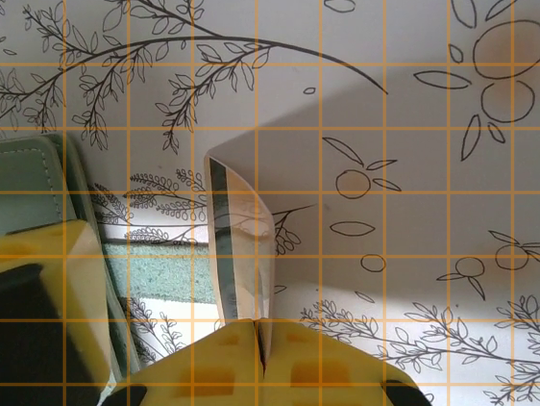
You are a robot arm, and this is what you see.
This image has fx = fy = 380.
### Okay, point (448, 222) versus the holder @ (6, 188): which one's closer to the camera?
It's point (448, 222).

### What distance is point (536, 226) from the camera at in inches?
Point (536, 226) sits about 3.4 inches away.

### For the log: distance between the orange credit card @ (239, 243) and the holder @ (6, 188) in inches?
My estimate is 3.5 inches.

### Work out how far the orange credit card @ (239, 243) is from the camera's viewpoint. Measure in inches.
Its depth is about 4.4 inches.

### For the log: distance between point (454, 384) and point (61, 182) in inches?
Approximately 5.3 inches.

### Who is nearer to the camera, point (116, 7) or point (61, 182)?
Point (116, 7) sits closer.

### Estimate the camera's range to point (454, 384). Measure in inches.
The camera is 4.2 inches from point (454, 384).

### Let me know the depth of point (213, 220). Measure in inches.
Its depth is about 4.5 inches.

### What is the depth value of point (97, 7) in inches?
Around 4.0 inches.

